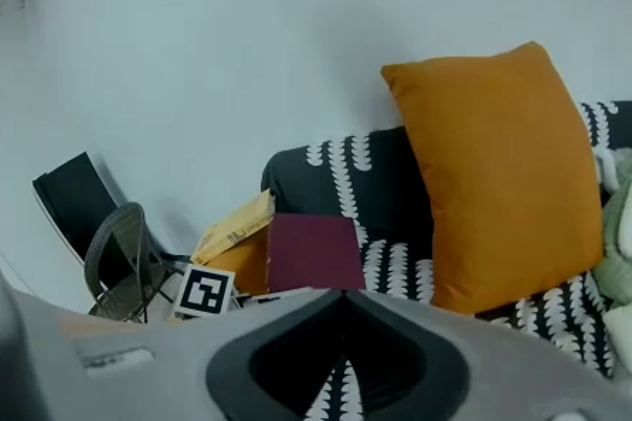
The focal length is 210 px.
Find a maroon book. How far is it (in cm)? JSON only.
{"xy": [312, 251], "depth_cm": 36.1}
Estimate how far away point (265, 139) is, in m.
0.65
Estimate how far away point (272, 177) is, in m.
0.63
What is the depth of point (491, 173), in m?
0.30
